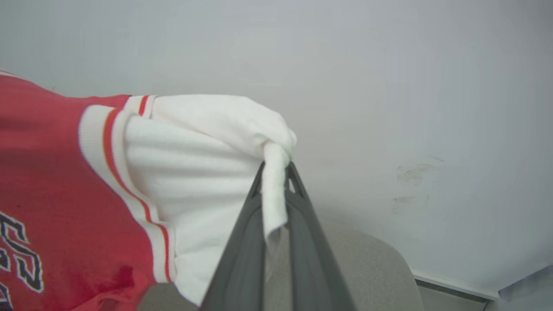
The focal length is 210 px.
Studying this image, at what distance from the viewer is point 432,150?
44.7 cm

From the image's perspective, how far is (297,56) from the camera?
400mm

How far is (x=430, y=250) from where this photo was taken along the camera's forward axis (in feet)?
2.034

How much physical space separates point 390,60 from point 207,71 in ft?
1.196

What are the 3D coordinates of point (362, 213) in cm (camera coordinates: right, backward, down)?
(24.2, -59.1, 16.3)

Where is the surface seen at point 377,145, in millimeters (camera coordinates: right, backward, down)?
(225, -466, -23)

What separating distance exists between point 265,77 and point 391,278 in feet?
1.534

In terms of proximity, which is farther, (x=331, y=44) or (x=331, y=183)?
(x=331, y=183)

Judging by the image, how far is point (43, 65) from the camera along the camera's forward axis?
1.781 feet

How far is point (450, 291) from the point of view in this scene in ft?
2.295

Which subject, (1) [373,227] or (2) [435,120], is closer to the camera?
(2) [435,120]

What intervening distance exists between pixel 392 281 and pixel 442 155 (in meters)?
0.285

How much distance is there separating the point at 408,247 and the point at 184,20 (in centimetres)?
83.3

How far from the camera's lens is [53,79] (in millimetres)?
563

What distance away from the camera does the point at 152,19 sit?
416 millimetres

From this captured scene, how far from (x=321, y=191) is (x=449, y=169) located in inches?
11.67

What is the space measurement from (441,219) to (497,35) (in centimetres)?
44.1

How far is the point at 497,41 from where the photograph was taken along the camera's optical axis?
0.318 metres

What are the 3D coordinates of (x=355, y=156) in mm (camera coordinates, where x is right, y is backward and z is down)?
(186, -494, 2)

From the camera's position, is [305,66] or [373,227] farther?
[373,227]

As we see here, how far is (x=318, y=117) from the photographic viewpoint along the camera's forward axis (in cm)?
46.0
